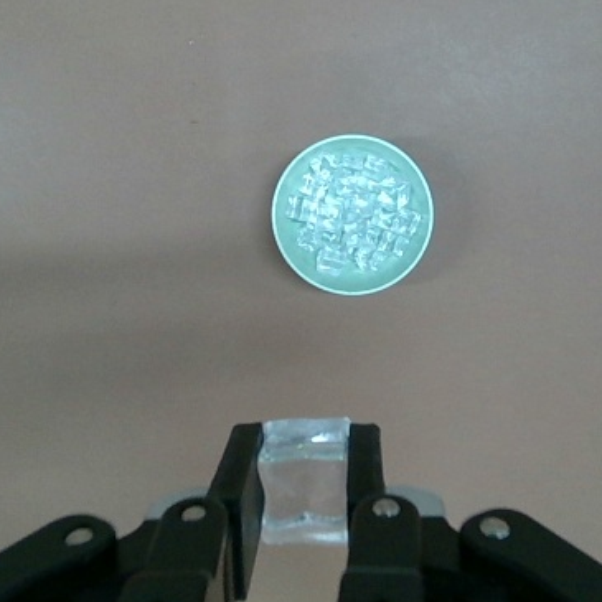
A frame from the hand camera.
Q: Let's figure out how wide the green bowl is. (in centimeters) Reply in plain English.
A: Around 13.6 cm across.
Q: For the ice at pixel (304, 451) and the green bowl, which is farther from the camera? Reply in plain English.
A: The green bowl.
